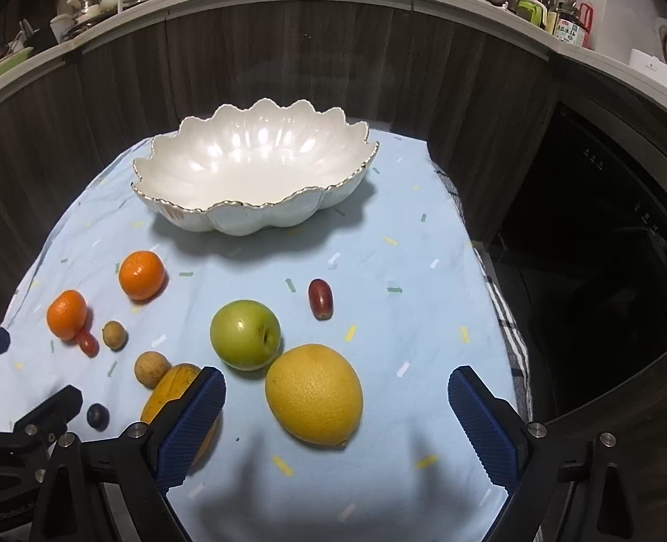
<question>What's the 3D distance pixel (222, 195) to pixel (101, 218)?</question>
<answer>175 mm</answer>
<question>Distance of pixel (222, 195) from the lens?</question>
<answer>316 mm</answer>
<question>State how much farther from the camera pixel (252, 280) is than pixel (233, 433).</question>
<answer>87 mm</answer>
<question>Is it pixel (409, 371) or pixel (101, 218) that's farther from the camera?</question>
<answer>Pixel (101, 218)</answer>
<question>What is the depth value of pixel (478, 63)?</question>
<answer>478 mm</answer>
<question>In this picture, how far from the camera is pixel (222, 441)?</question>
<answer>155 mm</answer>
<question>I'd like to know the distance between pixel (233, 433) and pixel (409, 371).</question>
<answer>131 mm</answer>
